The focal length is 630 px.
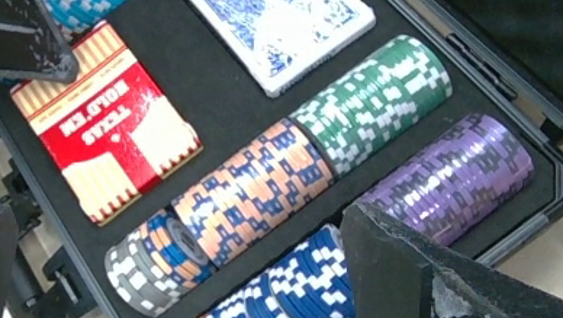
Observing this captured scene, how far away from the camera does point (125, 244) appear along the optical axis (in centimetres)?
28.6

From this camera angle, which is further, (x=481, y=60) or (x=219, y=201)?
(x=481, y=60)

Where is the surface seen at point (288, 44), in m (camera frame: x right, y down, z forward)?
(0.002, -0.057, 0.317)

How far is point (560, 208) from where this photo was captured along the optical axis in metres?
0.287

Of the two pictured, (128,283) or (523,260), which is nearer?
(128,283)

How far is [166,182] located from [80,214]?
4.6cm

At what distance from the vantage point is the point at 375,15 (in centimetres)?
32.6

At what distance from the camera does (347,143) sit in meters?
0.290

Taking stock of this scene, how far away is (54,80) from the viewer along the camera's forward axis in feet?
1.018

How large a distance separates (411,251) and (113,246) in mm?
212

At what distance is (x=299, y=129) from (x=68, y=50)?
0.404ft

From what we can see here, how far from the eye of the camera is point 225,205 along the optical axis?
281mm

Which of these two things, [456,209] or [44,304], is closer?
[456,209]

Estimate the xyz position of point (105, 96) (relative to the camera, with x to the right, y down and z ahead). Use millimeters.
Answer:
(-91, -32, 315)

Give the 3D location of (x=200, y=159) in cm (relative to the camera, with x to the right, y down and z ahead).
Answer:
(-4.0, 0.0, 30.7)

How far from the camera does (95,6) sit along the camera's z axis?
339 millimetres

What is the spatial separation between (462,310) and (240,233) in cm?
19.7

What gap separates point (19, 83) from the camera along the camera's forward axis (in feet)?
1.061

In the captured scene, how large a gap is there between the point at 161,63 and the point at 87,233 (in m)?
0.097

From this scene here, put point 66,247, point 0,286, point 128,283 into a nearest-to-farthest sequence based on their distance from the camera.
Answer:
1. point 0,286
2. point 128,283
3. point 66,247

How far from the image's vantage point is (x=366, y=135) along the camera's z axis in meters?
0.293

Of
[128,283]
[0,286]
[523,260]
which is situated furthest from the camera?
[523,260]

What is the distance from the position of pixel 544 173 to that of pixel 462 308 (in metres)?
0.220
